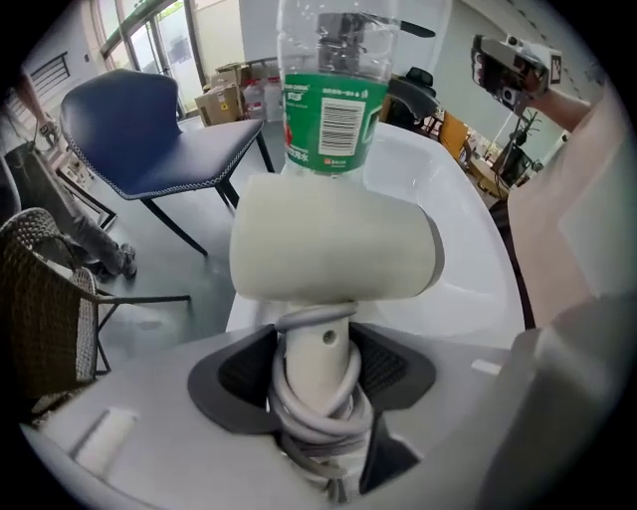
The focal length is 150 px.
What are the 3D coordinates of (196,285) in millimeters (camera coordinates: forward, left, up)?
(885, 837, -226)

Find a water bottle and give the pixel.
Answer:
[334, 111]

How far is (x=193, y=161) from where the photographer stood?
34.1 cm

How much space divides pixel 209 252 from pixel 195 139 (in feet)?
2.60

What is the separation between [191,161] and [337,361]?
0.59 metres

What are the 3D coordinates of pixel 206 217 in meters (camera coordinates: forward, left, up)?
(1.103, 0.931, 0.306)

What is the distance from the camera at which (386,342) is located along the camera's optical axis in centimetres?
6.4

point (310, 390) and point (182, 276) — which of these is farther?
point (182, 276)

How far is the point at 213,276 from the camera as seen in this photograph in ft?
3.00

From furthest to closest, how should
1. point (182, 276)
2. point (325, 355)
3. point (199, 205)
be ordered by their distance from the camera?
point (199, 205)
point (182, 276)
point (325, 355)

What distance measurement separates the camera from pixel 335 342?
0.233ft

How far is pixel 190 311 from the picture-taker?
814mm

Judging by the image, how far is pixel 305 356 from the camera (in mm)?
70

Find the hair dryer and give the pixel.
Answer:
(334, 250)

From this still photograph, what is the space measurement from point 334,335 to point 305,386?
3.9 centimetres

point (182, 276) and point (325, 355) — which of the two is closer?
point (325, 355)

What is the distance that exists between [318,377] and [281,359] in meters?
0.02

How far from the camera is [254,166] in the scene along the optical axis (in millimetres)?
1264

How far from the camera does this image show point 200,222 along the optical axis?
1.08m
